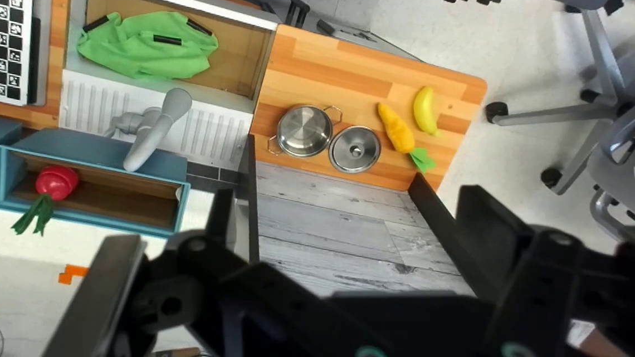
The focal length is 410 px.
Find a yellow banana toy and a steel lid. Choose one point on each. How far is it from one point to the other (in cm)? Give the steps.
Yellow banana toy: pixel (425, 111), depth ~ 74.3 cm
Steel lid: pixel (354, 148), depth ~ 77.9 cm
Difference in the image plane ~ 14.0 cm
Depth difference = 77.9 - 74.3 = 3.6 cm
Straight-line distance = sqrt(difference in the image plane**2 + depth difference**2) = sqrt(14.0**2 + 3.6**2) = 14.5 cm
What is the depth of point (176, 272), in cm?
10.8
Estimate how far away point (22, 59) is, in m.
0.631
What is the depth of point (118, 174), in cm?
66.0
